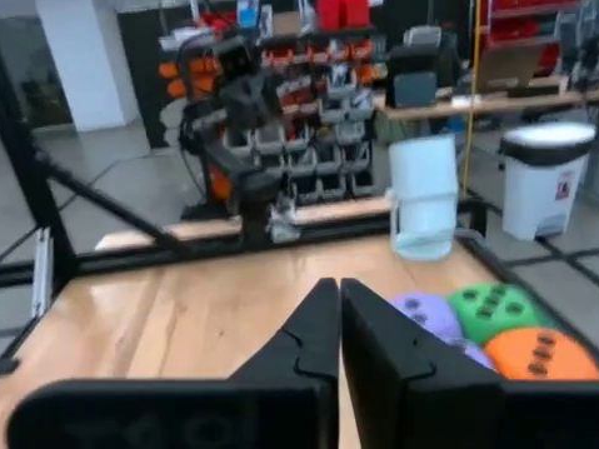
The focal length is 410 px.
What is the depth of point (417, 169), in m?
0.627
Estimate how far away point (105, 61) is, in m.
4.653
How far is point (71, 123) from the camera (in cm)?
496.4
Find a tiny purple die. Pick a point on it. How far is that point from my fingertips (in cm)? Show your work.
Where the fingertips would meet: at (338, 296), depth ≈ 10.9 cm
Tiny purple die: at (427, 309), depth ≈ 43.9 cm
Forward = object depth - fingertip depth = 43.9 - 10.9 = 33.0 cm
Right of the fingertips ≈ 12.8 cm
Down from the fingertips ≈ 7.0 cm
Total distance = √(forward² + right² + down²) = √(33.0² + 12.8² + 7.0²) = 36.1 cm
